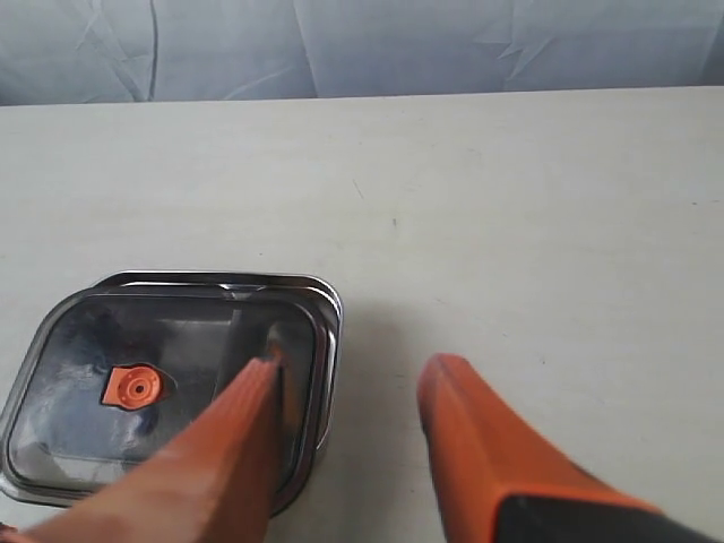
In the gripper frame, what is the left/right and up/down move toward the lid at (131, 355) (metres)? 0.164 m to the left / 0.146 m down.
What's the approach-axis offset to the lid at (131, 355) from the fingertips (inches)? 10.2 in.
